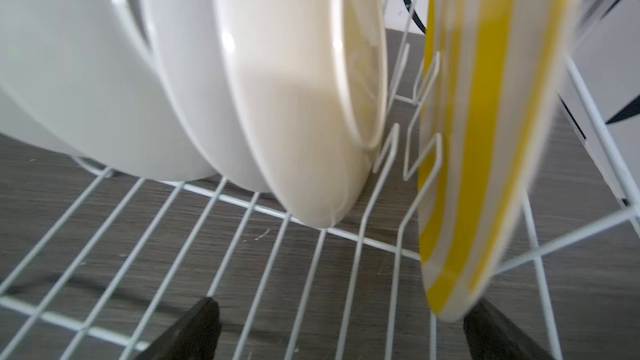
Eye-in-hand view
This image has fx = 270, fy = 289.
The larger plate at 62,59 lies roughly 6.0 inches from the fingertips.
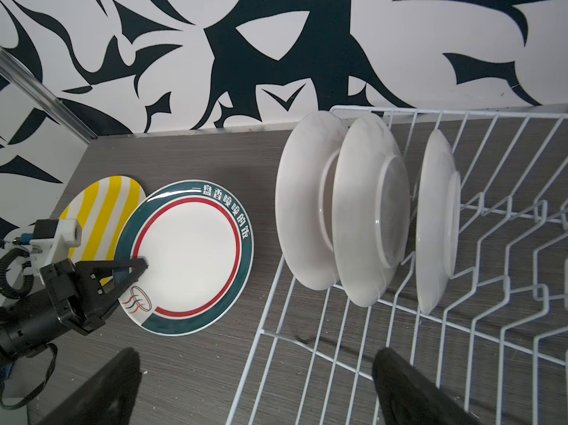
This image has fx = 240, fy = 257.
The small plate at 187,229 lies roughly 11.7 inches from the fingertips.
